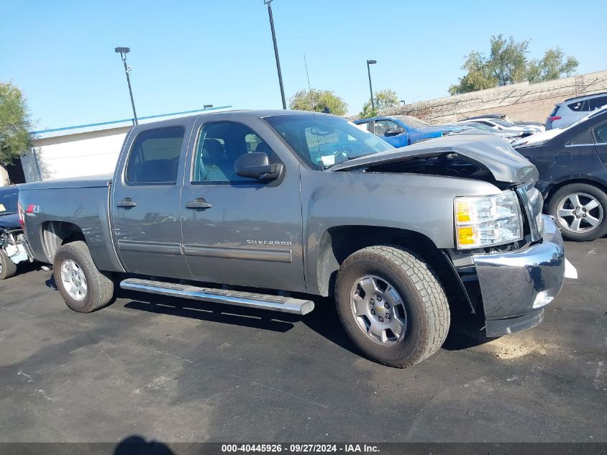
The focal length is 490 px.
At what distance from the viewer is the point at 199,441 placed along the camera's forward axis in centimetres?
289

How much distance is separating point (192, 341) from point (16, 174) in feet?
110

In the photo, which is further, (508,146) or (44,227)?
(44,227)

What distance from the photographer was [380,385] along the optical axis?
10.8ft

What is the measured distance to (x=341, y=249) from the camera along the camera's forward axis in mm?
3840

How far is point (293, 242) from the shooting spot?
12.2 ft

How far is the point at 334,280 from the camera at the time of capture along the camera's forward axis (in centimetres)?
385

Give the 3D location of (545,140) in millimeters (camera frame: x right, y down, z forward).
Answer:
(3133, -1127, 6330)

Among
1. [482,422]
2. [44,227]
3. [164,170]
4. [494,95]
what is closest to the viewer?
[482,422]

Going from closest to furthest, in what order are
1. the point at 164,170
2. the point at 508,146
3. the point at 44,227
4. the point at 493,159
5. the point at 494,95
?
1. the point at 493,159
2. the point at 508,146
3. the point at 164,170
4. the point at 44,227
5. the point at 494,95

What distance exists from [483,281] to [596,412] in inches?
36.6

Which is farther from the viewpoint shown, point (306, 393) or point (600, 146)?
point (600, 146)

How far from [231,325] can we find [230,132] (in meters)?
1.82

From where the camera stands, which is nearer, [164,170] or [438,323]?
[438,323]

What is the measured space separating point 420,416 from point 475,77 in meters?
58.4

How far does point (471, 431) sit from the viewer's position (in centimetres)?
271

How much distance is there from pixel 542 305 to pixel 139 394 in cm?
287

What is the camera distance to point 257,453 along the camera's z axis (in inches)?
107

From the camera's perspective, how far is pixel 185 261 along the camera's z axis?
4.42 meters

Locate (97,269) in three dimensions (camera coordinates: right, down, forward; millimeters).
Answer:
(-2253, 456, 5349)

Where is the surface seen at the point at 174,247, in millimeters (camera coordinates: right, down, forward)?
(-1170, 183, 4434)

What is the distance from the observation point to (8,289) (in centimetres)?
715

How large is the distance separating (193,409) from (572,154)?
17.5ft
